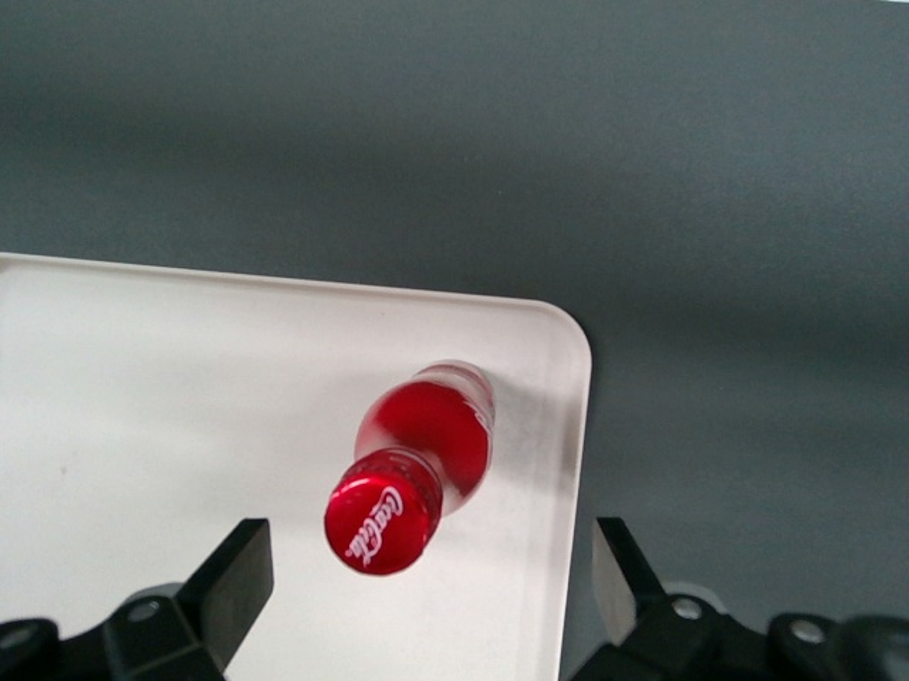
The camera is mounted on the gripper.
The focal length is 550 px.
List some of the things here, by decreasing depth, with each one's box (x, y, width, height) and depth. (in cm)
white tray: [0, 254, 591, 427], 32.8 cm
red Coca-Cola bottle: [324, 360, 170, 215], 18.0 cm

